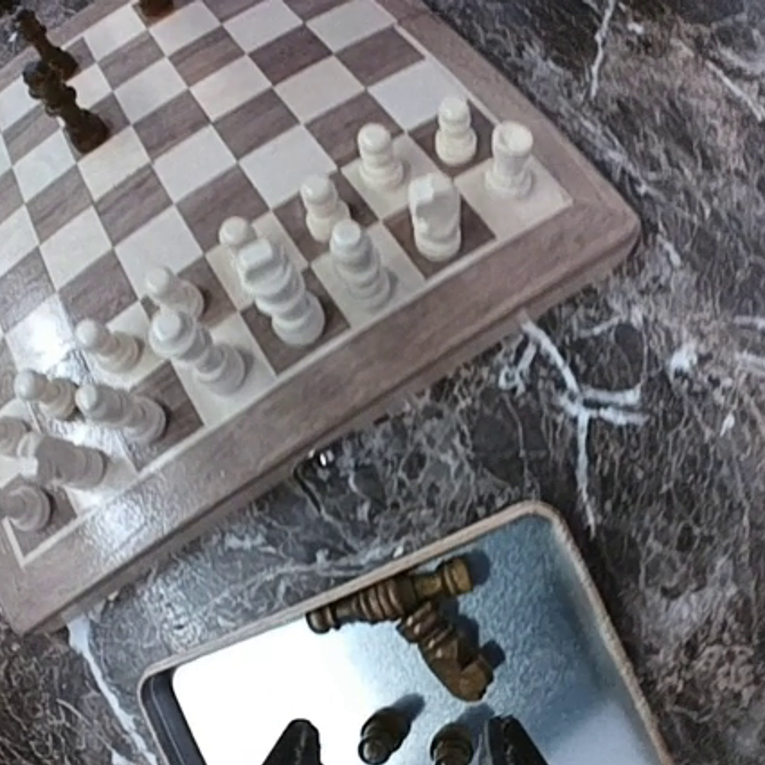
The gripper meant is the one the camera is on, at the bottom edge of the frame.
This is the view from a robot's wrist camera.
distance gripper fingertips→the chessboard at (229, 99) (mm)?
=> 253
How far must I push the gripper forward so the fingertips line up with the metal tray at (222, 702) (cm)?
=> 8.5
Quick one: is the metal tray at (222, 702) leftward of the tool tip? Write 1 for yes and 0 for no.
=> 1
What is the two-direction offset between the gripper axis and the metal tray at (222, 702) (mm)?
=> 68 left, 96 down
